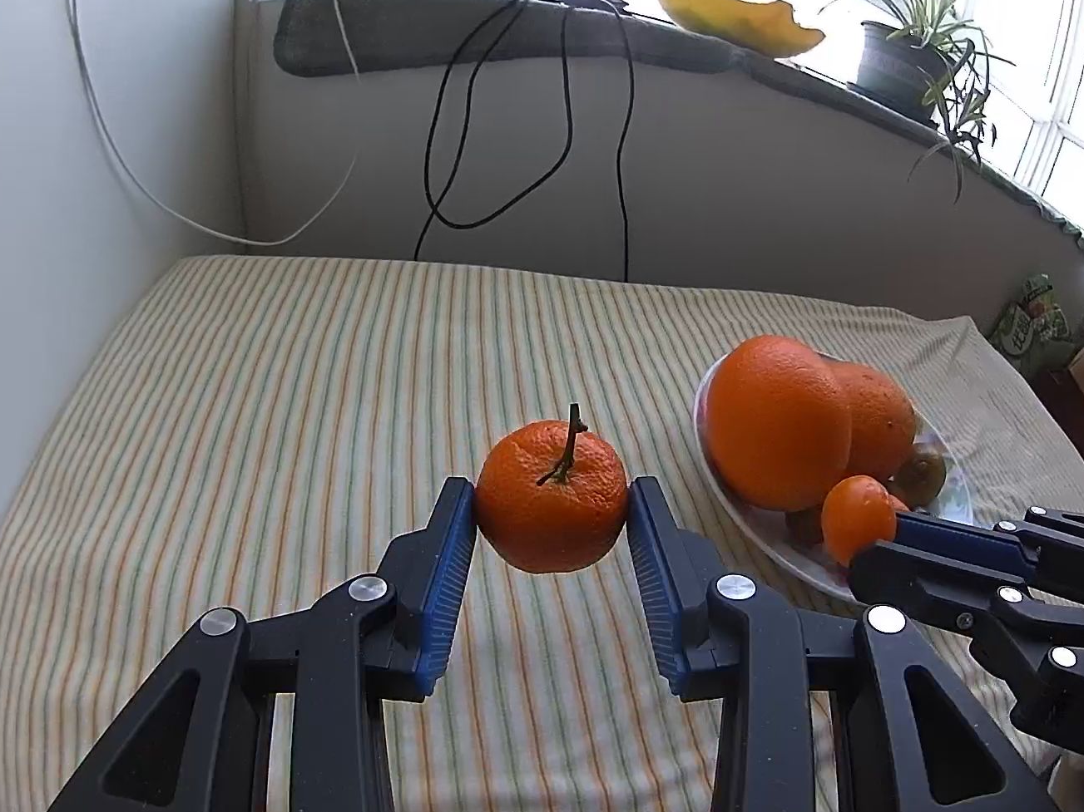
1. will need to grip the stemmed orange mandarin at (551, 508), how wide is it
roughly 3.6 cm
